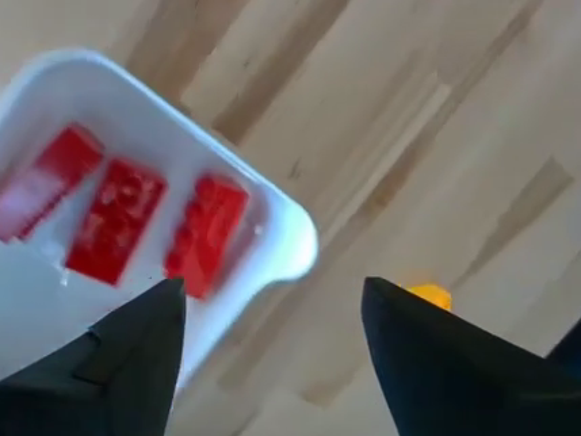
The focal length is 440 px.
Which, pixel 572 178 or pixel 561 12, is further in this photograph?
pixel 572 178

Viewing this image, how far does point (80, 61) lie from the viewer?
21.9 centimetres

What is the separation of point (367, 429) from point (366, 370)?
2.28 inches

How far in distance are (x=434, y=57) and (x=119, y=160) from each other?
0.654 feet

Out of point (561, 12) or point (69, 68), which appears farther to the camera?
point (561, 12)

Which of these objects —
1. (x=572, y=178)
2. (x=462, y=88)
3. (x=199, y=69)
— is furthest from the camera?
(x=572, y=178)

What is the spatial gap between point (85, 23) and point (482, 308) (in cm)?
33.4

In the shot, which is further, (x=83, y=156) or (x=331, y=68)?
(x=331, y=68)

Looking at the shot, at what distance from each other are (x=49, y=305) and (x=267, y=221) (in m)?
0.14

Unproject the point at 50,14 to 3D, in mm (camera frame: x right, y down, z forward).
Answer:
(-121, -103, 209)

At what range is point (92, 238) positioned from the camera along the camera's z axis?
22.2 cm

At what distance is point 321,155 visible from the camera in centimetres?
27.7

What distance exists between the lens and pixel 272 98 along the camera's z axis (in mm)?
258

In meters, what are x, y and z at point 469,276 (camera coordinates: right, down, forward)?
(0.132, 0.044, 0.341)

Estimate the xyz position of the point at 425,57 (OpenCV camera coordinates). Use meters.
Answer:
(0.082, -0.098, 0.280)

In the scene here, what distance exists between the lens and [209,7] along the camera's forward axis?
23.3 centimetres

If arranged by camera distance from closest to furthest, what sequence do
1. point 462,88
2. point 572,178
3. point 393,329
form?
point 393,329, point 462,88, point 572,178

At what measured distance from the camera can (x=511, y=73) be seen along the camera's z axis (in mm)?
302

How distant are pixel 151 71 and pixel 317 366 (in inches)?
9.06

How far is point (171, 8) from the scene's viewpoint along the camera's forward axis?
22.7 centimetres

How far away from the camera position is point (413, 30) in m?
0.27

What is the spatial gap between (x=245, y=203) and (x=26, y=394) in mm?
206

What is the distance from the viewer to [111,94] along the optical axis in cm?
22.6
